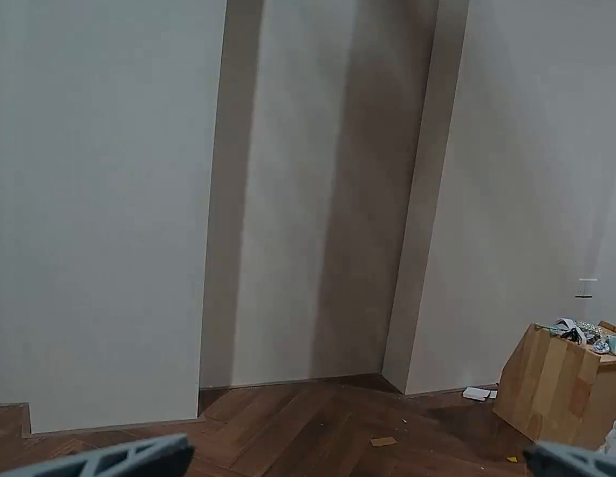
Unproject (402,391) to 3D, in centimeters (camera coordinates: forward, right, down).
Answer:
(197.6, 35.9, 58.7)

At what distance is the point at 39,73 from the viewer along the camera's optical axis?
131.6cm

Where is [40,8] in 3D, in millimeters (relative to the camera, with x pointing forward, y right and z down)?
(1287, -656, -568)

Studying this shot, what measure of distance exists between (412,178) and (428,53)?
0.459 meters

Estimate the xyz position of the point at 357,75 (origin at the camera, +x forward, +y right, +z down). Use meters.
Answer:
(1.845, 0.165, -0.570)

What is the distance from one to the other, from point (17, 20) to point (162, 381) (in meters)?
1.098

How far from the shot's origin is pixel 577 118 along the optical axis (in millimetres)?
2043

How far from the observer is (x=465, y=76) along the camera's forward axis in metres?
1.790

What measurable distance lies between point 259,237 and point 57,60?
79.9 cm

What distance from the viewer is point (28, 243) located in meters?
1.380

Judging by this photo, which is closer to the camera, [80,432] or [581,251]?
[80,432]

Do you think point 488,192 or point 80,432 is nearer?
point 80,432

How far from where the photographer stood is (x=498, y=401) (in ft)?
6.026

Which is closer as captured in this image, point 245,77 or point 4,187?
point 4,187

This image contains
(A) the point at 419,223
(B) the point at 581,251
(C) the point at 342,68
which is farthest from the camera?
(B) the point at 581,251

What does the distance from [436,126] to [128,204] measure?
3.537 feet

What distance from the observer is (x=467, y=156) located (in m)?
1.860

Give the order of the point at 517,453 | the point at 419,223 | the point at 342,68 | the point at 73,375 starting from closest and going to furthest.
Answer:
1. the point at 73,375
2. the point at 517,453
3. the point at 342,68
4. the point at 419,223

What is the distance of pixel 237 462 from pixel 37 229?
823 mm

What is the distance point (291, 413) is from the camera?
1.721 m

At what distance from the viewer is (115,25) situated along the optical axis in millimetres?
1359

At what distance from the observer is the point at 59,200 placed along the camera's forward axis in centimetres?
138.9

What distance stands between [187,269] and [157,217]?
175mm
